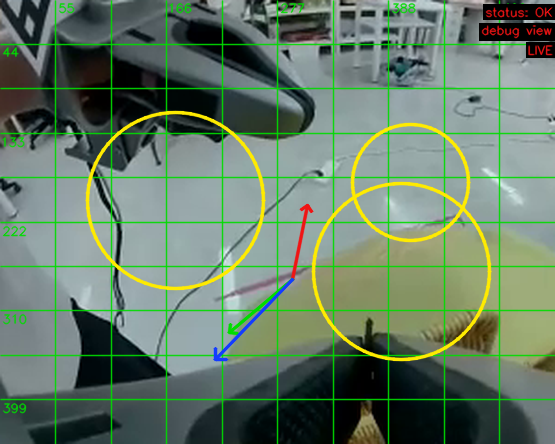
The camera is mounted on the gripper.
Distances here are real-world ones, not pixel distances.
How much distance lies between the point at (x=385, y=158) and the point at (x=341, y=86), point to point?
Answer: 4.1 ft
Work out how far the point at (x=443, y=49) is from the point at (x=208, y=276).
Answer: 14.1 ft
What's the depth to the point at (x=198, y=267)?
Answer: 4.6 ft
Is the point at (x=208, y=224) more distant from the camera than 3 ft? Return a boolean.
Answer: True
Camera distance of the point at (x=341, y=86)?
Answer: 8.3 ft
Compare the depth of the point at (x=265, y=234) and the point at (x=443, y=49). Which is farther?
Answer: The point at (x=443, y=49)
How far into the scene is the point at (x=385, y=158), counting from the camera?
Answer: 5.5 ft
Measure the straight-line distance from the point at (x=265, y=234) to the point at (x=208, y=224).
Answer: 1.1 ft
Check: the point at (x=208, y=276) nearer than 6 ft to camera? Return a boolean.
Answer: True
